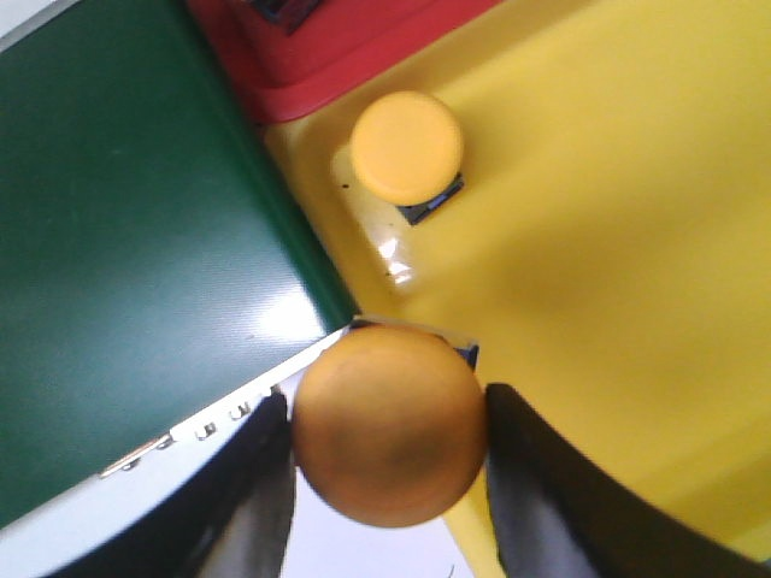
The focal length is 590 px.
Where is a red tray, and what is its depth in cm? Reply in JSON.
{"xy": [284, 77], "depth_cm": 27.0}
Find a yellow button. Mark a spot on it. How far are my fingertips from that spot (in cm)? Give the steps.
Where the fingertips would meet: pixel (392, 436), depth ≈ 11.7 cm
Yellow button: pixel (407, 137), depth ≈ 19.9 cm
Ahead = object depth − fingertip depth = 19.9 − 11.7 = 8.2 cm
Right of the fingertips ≈ 0.6 cm
Down from the fingertips ≈ -7.9 cm
Total distance = √(ahead² + right² + down²) = √(8.2² + 0.6² + (-7.9)²) = 11.4 cm
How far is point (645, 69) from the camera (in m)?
0.267
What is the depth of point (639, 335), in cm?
26.6
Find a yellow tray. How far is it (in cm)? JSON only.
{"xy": [600, 247], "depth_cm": 26.8}
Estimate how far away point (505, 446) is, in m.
0.096
